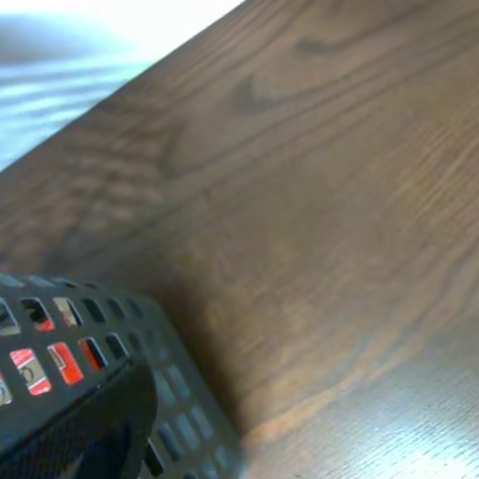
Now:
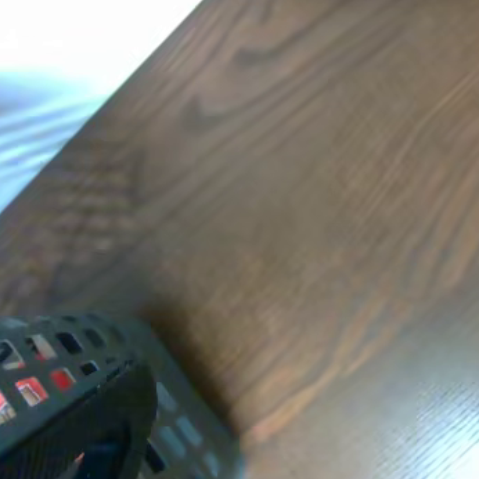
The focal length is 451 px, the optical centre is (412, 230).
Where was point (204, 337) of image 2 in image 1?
[221, 323]
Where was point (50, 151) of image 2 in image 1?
[79, 109]
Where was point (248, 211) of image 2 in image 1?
[289, 199]
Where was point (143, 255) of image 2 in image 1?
[166, 230]
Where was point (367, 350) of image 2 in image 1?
[395, 357]
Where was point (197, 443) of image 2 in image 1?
[207, 437]
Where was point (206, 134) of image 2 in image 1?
[255, 116]
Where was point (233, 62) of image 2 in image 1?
[294, 49]
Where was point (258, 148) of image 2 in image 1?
[308, 138]
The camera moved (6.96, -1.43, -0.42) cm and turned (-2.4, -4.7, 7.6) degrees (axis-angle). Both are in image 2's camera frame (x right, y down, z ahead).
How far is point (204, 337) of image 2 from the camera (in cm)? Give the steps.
Match in image 1: (221, 323)
Lens distortion: small
Without the rotation = (221, 323) rotated by (2.4, 4.7, -7.6) degrees = (277, 322)
Disparity in x = 277 - 204 = 73 px
Pixels from centre = 277 - 412 = -135 px
Depth = (focal length · move right - pixels from centre · move ahead) / disparity = (451 · 6.96 - (-135) · (-0.42)) / 73 = (3138.96 - 56.7) / 73 = 3082.26 / 73 = 42.2 cm
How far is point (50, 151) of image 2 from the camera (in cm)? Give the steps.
Match in image 1: (79, 109)
Lens distortion: too large to triangulate
Estimated depth ≈ 44.4 cm
